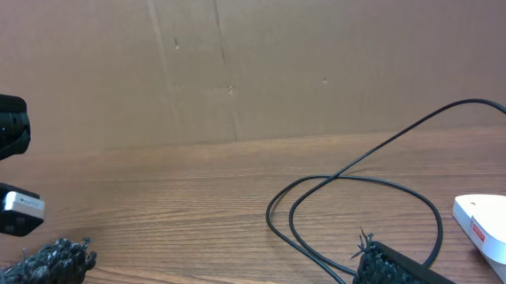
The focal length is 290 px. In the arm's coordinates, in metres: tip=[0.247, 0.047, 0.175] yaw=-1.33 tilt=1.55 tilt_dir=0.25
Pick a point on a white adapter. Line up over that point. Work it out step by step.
White adapter: pixel (480, 210)
Going straight down, the gripper lands: below the picture
Gap right in the picture ≈ 0.241 m
Gap up in the picture ≈ 0.171 m
Picture right, in the arm's axes = (cos(yaw), sin(yaw)) = (cos(-1.33), sin(-1.33)) = (0.238, -0.971)
Picture up, in the arm's axes = (-sin(yaw), cos(yaw)) = (0.971, 0.238)
Move = gap right × picture right + gap up × picture up = 0.241 × (0.238, -0.971) + 0.171 × (0.971, 0.238) = (0.223, -0.193) m
New position = tip + move = (0.247, 0.047) + (0.223, -0.193) = (0.470, -0.146) m
Length of the move = √(0.223² + (-0.193)²) = 0.295 m
Lined up already (within 0.02 m)? 0.295 ≥ 0.02, so no
